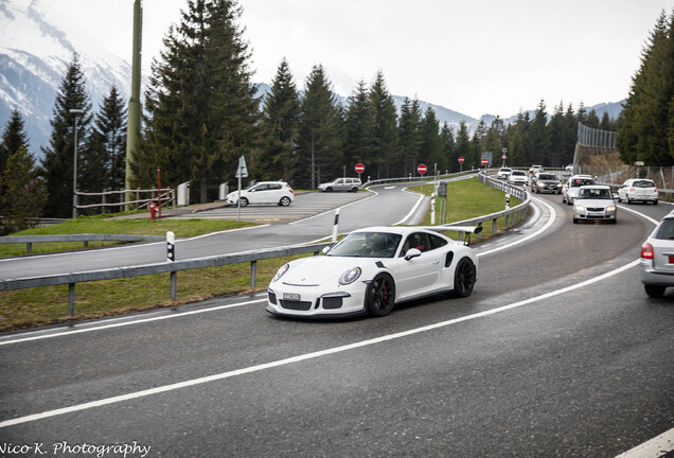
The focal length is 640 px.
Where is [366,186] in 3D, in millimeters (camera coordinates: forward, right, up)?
(76750, 3509, 5167)

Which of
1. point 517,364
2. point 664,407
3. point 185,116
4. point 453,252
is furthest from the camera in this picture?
point 185,116

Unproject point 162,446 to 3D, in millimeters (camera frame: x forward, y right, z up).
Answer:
(4645, -1270, -1587)

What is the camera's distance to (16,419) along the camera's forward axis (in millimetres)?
5223

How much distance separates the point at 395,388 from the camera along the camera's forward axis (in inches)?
237

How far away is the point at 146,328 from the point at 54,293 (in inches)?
222

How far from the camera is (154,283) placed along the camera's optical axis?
587 inches

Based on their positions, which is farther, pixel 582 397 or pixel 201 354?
pixel 201 354

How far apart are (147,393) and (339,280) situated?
12.7 feet

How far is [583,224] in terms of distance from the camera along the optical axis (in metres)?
27.0

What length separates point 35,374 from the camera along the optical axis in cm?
665

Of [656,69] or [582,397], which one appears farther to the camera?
[656,69]

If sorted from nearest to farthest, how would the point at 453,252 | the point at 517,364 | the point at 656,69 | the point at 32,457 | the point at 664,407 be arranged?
the point at 32,457, the point at 664,407, the point at 517,364, the point at 453,252, the point at 656,69

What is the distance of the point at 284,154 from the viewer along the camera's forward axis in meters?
78.1

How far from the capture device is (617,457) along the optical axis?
4.40 meters

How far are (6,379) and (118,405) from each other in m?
1.71

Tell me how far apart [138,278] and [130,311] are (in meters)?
5.05

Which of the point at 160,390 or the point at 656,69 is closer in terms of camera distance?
the point at 160,390

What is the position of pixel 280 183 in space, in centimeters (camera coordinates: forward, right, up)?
(4438, -395, 314)

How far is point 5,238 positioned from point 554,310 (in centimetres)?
1712

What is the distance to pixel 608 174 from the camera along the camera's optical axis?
70.1 meters

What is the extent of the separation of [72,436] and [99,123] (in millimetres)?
81085

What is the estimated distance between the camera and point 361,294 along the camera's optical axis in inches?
366
